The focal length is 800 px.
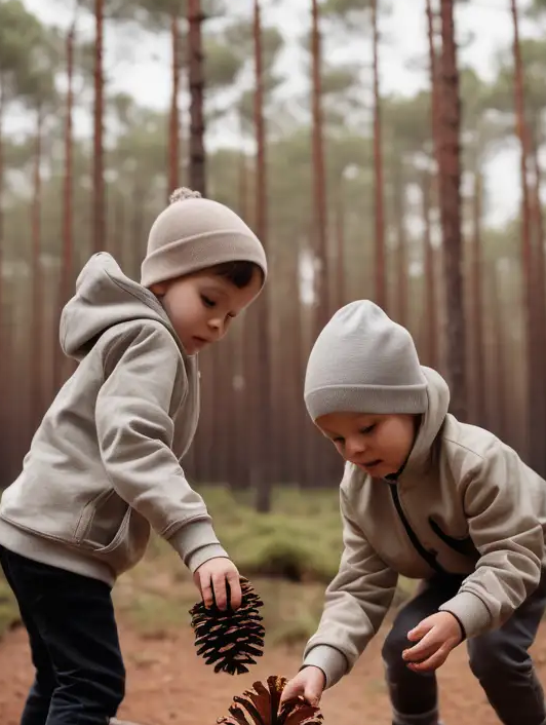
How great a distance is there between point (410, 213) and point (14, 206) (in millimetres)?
11165

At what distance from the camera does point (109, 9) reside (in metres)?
15.4

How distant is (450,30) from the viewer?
33.6ft

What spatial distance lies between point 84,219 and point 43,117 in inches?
145

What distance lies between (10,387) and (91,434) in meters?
23.8

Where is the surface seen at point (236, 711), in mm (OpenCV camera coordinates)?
(-97, 919, 2038)

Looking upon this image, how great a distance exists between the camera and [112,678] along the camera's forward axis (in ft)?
7.10

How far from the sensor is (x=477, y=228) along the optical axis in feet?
62.9

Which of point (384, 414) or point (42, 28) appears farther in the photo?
point (42, 28)

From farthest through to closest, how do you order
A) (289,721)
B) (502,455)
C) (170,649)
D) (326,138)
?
(326,138) → (170,649) → (502,455) → (289,721)

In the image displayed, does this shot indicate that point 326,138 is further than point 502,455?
Yes

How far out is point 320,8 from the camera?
1423cm

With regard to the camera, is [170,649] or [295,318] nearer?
[170,649]

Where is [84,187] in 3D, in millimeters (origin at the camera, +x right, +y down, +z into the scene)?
(-4904, -4494, 21599)

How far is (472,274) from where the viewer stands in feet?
67.1

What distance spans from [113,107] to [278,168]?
14.3 feet

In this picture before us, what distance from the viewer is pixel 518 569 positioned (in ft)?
7.54

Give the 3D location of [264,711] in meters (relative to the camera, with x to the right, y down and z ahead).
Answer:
(-0.02, 0.92, 2.05)

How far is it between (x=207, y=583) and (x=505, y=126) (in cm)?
2005

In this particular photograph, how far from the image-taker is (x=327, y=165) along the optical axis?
21421 millimetres

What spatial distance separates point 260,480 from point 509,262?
1779 centimetres

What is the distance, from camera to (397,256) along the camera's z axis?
19.5 metres

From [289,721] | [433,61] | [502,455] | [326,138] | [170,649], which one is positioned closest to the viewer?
[289,721]
